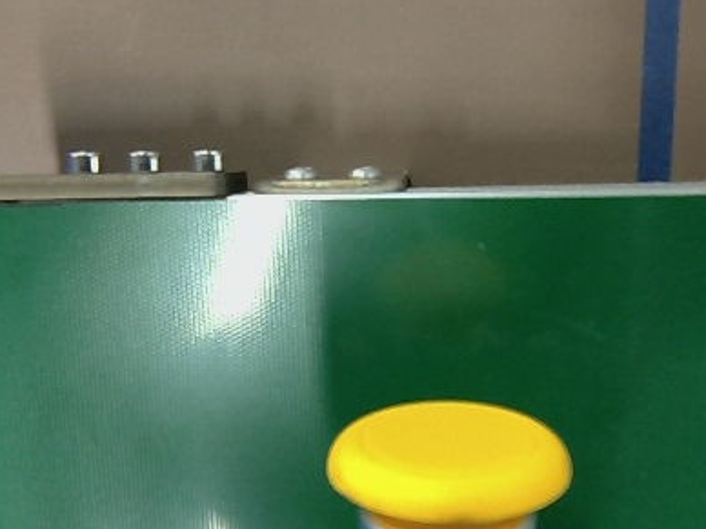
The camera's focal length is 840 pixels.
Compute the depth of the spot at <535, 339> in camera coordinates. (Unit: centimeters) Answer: Its depth is about 19.1 cm.
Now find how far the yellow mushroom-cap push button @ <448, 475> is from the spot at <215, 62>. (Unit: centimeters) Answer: Straight line: 16.7 cm.
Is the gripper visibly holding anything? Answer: No, nothing visible
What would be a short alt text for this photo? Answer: Yellow rounded cap over a shiny green surface
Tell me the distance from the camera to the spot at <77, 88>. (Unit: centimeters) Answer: It's about 26.2 cm away.
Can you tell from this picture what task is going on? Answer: No, it's not clear
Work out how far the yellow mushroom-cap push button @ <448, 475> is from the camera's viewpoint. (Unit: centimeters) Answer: The yellow mushroom-cap push button @ <448, 475> sits about 13.0 cm away.
